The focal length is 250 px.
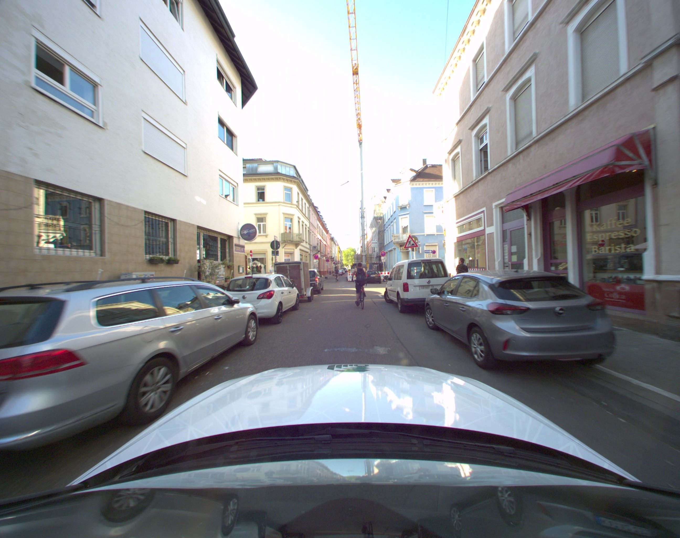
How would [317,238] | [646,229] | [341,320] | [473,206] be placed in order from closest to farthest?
[646,229] → [341,320] → [473,206] → [317,238]

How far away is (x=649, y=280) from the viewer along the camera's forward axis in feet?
16.1

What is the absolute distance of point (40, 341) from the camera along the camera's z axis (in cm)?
195

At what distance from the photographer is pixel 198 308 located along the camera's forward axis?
12.2 feet

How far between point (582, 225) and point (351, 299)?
8.57 meters

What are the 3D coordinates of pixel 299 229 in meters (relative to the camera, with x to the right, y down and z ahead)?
(-5.77, -4.77, 32.29)

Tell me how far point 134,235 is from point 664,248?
39.8ft

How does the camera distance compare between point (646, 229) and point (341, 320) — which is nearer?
point (646, 229)

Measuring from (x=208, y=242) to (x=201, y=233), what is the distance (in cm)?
51

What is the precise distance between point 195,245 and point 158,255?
2.26 m

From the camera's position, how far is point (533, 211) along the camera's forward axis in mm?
7863

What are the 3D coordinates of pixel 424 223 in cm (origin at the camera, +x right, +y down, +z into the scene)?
(888, -485, 2854)

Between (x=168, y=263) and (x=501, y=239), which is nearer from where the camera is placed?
(x=168, y=263)

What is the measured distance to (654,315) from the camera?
191 inches

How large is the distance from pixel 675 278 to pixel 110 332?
8175 millimetres

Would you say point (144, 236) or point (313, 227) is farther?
point (313, 227)

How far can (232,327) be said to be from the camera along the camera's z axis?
4.39 meters

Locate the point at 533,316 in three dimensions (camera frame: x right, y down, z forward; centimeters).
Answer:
(254, 65, 344)

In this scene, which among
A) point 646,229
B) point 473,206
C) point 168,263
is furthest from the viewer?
point 473,206

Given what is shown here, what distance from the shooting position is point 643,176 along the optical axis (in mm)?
4914

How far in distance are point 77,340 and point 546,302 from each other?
5.08 metres

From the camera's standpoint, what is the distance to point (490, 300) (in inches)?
148

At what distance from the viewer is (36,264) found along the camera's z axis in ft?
16.4
